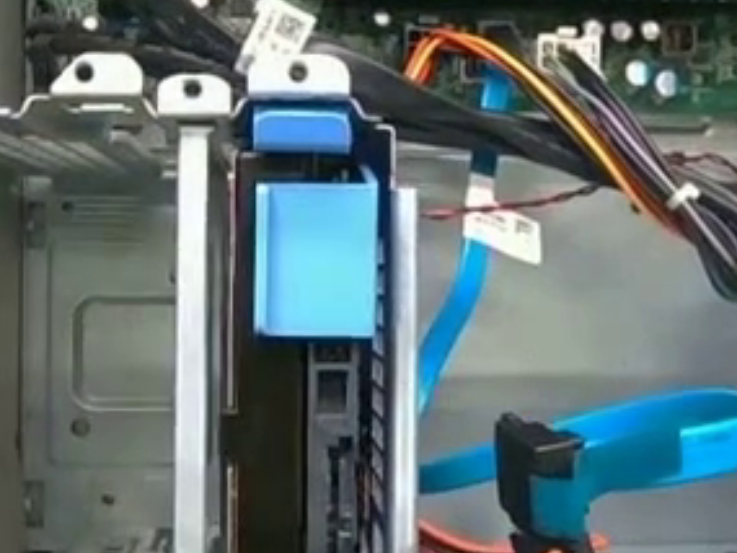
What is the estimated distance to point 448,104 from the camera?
253mm

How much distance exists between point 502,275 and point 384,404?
0.523 ft

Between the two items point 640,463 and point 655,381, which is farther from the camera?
point 655,381

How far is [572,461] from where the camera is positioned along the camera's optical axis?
0.192 m

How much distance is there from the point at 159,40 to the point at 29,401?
0.420ft

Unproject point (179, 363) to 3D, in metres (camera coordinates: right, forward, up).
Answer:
(-0.033, 0.176, -0.015)

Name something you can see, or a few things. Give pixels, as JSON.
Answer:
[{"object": "blue data cable", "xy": [619, 445]}]

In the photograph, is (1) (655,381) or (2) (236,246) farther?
(1) (655,381)

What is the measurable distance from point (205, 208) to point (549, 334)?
19.1 centimetres

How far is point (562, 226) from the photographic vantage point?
34.2 centimetres

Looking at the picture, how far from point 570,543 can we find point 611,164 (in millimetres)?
112

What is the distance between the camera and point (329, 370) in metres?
0.180

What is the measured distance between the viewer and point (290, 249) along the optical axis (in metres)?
0.173

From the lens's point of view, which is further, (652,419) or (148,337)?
(148,337)

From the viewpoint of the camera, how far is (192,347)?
0.576 feet

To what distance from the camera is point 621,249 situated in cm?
34.5

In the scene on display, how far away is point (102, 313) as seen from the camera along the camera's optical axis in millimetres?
322

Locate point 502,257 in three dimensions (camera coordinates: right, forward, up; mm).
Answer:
(44, 340, 7)
